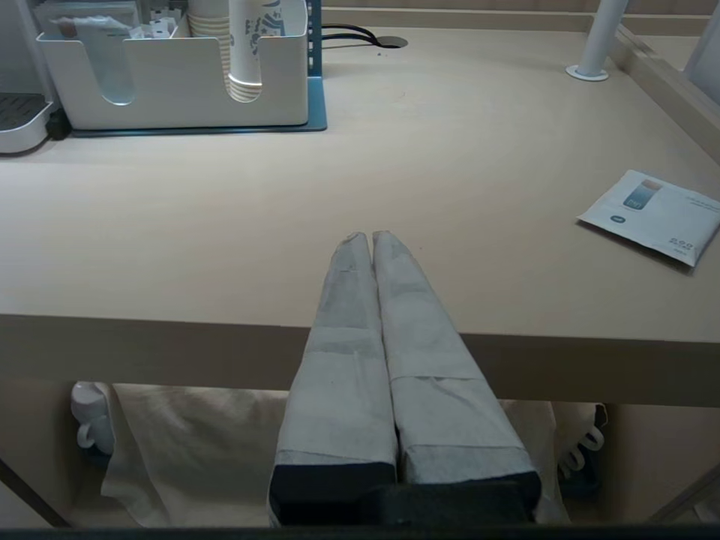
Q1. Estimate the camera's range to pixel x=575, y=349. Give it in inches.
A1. Estimated at 14.7 in.

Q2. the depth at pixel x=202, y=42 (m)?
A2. I'd estimate 0.497 m.

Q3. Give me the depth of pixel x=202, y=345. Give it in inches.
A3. I'd estimate 14.7 in.

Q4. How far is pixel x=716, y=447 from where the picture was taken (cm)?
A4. The depth is 54.0 cm.

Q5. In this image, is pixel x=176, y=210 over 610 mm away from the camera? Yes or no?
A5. no

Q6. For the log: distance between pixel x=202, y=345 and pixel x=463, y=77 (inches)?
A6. 21.3 in

